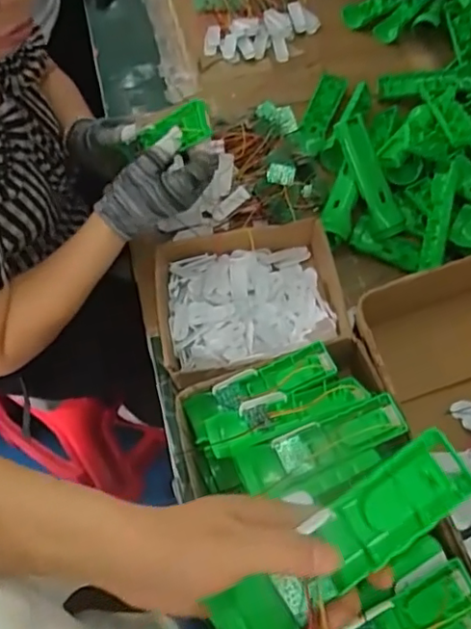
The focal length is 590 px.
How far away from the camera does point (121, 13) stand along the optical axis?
44.00 inches

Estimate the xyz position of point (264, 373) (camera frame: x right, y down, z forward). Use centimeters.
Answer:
(3.1, 6.3, 63.1)

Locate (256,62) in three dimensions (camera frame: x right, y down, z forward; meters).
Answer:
(0.036, -0.427, 0.986)

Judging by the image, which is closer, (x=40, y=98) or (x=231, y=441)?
(x=231, y=441)

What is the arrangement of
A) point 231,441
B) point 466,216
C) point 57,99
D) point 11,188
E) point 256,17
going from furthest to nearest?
point 256,17 → point 57,99 → point 466,216 → point 11,188 → point 231,441

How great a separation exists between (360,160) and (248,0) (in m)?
0.483

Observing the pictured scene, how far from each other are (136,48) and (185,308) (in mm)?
652

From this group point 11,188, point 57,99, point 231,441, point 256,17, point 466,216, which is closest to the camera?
point 231,441

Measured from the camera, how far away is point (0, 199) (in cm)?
65.9

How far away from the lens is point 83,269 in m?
0.663

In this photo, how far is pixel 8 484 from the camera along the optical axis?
0.333 meters

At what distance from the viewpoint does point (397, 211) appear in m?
0.785

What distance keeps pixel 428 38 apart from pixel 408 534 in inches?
37.90

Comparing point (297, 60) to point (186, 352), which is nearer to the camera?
point (186, 352)

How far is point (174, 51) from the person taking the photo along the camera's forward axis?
3.350 feet

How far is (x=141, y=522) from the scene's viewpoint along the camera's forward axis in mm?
316

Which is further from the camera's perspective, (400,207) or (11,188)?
(400,207)

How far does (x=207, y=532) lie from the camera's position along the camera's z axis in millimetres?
302

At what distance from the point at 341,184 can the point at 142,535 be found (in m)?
0.613

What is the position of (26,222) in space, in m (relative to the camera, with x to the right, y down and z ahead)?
(-0.247, -0.109, 0.701)

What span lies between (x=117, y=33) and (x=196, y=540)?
3.545 feet

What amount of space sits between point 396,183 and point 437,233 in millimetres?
110

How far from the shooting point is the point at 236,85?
0.960m
